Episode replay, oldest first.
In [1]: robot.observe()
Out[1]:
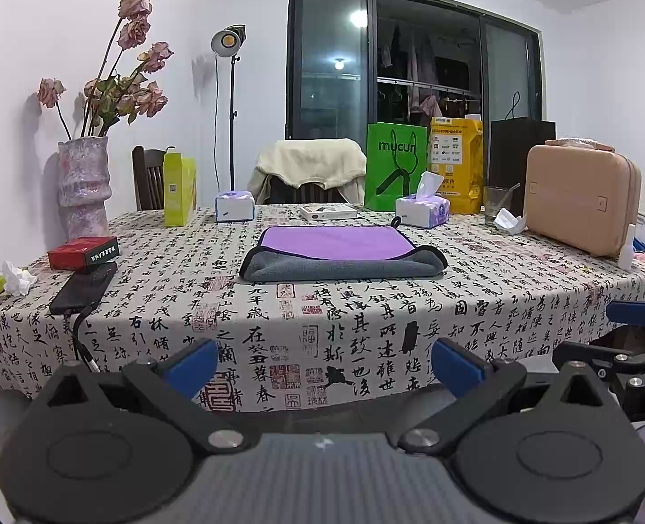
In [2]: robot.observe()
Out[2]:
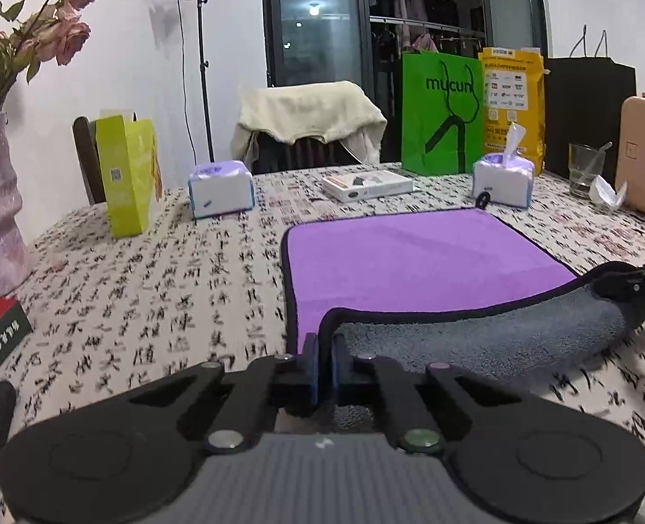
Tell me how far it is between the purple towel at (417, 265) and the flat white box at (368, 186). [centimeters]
Best guess: 24.0 cm.
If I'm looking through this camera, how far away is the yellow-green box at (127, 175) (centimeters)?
Somewhere near 41.1 cm.
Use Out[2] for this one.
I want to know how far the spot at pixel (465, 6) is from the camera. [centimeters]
Depth: 277.9 cm.
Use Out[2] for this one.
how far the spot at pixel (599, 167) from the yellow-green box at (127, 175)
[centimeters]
About 83.4 cm.
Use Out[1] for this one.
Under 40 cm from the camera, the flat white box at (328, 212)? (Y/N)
N
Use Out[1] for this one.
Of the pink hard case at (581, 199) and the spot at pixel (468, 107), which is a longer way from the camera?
The more distant is the spot at pixel (468, 107).
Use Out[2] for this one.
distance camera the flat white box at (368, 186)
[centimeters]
I'd say 52.0 cm.
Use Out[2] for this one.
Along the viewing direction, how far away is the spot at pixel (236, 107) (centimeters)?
The spot at pixel (236, 107) sits about 169.3 cm away.
